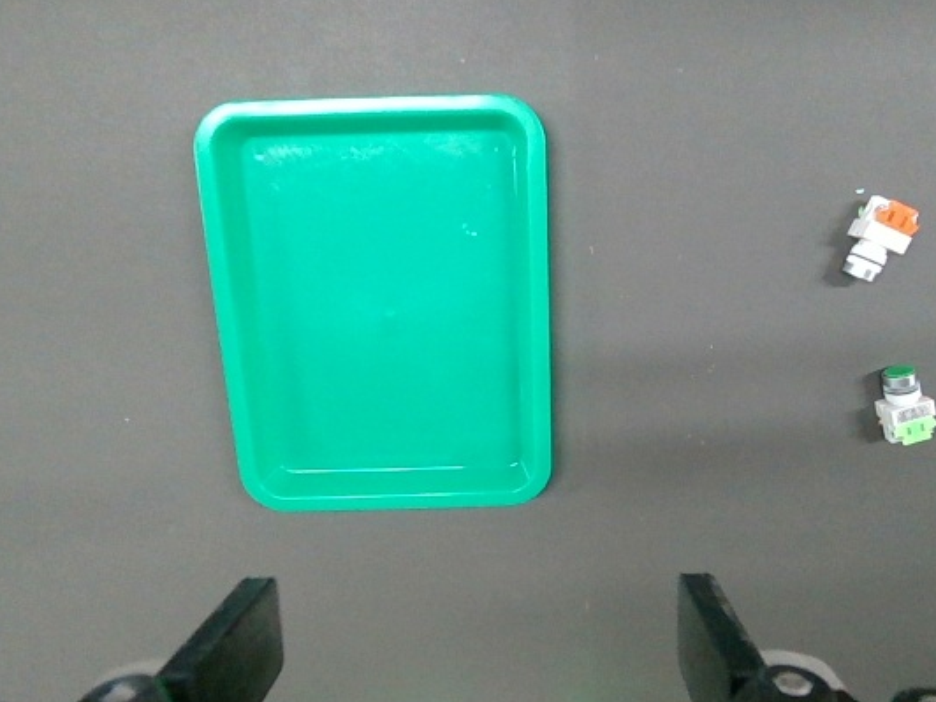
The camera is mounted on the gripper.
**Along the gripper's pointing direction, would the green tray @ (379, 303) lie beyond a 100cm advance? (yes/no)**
No.

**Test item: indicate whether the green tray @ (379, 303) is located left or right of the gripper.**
Left.

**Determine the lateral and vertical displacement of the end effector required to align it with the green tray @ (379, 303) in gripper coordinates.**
Left 11.1cm / up 7.6cm.

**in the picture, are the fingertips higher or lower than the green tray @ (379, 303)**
Lower.

